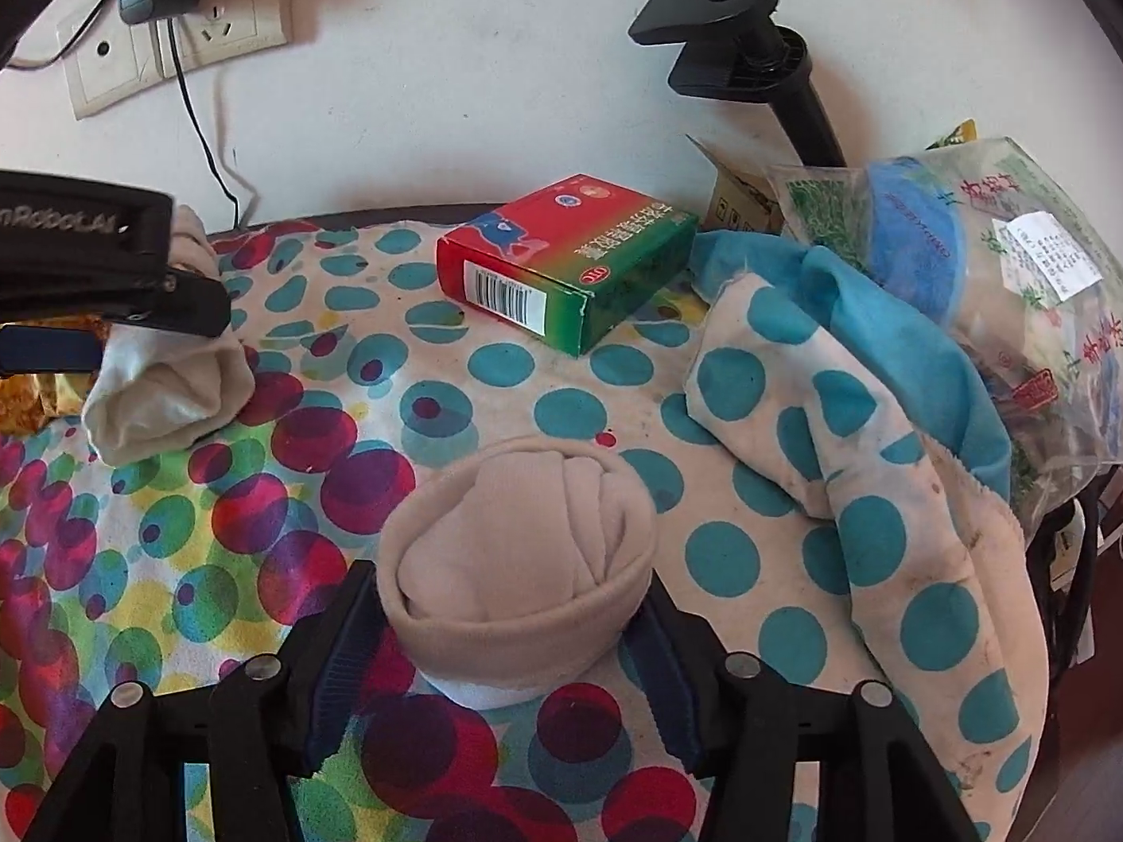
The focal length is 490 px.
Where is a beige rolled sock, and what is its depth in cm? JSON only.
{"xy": [518, 551], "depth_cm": 10.1}
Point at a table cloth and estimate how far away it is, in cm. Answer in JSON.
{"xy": [100, 622], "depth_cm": 11.2}
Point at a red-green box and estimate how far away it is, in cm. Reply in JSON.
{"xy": [563, 256], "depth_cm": 17.6}
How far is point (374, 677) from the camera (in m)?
0.111
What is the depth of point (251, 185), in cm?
25.8
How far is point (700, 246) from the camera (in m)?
0.210
